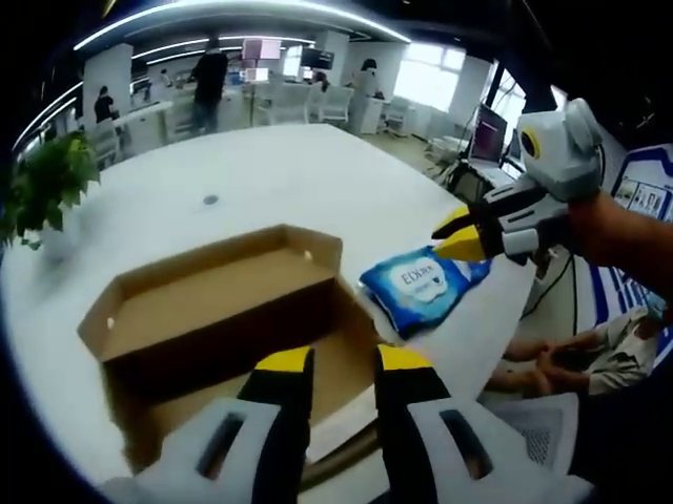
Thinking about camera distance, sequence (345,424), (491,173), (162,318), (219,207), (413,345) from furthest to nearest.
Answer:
(491,173)
(219,207)
(413,345)
(162,318)
(345,424)

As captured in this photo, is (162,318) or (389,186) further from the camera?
(389,186)

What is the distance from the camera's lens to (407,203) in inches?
22.27

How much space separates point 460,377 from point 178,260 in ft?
1.443

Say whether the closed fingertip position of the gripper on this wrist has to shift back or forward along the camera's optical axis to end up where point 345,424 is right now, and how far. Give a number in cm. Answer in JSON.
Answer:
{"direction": "forward", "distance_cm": 2.2}

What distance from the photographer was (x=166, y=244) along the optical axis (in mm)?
313

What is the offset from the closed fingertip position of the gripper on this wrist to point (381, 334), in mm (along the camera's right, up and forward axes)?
(53, -66, 163)

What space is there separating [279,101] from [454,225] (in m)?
2.643

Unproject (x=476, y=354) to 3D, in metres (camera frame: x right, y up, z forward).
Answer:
(0.211, -0.167, 0.279)

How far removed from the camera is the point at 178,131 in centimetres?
196.9

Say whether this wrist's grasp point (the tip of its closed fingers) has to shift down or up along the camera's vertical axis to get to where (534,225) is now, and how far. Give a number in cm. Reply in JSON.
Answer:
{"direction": "up", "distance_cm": 6.9}

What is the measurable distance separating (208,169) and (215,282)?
456 mm

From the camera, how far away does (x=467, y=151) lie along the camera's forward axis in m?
0.721

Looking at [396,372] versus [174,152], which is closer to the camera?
[396,372]

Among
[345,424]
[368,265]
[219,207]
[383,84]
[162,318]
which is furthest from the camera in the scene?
[383,84]

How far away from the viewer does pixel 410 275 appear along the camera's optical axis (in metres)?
0.326

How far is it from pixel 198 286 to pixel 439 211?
1.912 ft

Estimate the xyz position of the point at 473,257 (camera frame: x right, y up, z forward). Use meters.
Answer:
(0.110, -0.007, 0.166)

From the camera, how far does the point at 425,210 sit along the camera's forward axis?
56.0cm

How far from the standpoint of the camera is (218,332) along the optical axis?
17.5cm

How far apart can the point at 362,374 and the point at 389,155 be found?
2.689 feet

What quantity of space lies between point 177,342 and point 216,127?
2965 millimetres

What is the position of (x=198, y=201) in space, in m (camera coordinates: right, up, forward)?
(-0.334, 0.111, 0.417)

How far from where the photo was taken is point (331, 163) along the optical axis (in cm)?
66.1

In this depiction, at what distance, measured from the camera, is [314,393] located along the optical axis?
0.693 ft

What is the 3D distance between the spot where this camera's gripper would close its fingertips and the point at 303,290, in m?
0.101

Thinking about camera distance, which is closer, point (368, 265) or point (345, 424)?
point (345, 424)
